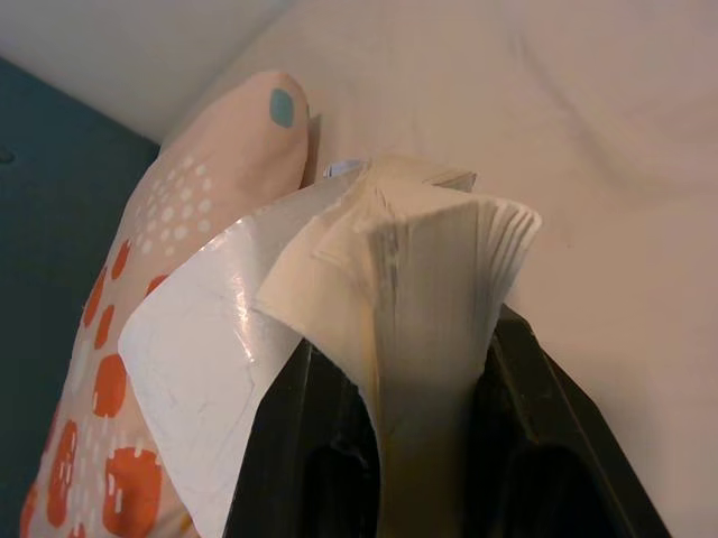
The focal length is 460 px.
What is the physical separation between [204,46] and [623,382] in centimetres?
90.8

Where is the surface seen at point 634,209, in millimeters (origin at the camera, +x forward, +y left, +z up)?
(291, -176, 35)

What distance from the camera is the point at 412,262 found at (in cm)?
6.2

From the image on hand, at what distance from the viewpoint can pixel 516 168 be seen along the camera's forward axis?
1.182ft

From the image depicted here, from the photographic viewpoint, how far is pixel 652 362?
10.12 inches

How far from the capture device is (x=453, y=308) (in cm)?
6.4

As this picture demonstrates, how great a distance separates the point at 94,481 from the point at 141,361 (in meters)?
0.350

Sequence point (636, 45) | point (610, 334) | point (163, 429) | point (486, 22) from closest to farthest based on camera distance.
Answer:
1. point (163, 429)
2. point (610, 334)
3. point (636, 45)
4. point (486, 22)

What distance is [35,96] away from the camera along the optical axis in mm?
867

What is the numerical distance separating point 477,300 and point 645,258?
26.4 centimetres

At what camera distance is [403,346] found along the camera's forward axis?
0.208 ft

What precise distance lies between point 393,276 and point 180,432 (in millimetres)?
78

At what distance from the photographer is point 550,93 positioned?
14.35 inches

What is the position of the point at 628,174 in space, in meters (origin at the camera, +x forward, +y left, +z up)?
(0.301, -0.178, 0.059)

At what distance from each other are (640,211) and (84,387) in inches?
19.22

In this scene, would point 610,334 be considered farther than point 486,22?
No

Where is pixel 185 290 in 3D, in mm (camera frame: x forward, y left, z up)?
(111, 42, -7)

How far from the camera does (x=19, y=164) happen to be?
814 millimetres

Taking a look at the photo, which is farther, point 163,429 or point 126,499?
point 126,499

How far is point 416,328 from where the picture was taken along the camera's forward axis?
0.063 metres

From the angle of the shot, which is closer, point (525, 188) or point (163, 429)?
point (163, 429)

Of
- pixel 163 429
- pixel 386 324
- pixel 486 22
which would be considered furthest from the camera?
pixel 486 22

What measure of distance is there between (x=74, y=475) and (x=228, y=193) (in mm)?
290
